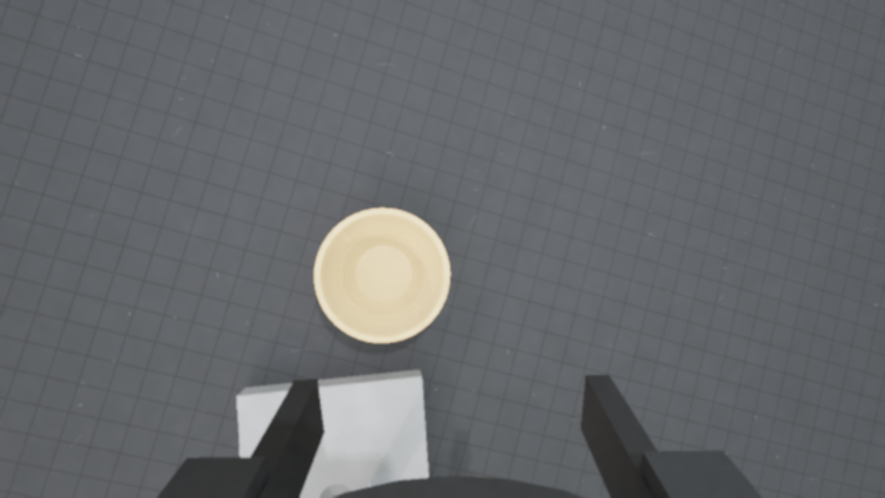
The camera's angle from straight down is 8 degrees.
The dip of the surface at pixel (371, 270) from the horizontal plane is 0 degrees.
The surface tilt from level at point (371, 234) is 57 degrees.
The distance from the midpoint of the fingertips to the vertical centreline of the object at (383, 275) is 0.040 m.
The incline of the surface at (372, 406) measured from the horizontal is 0 degrees.
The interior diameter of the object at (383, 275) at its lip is 0.075 m.
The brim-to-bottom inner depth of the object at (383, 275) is 0.029 m.
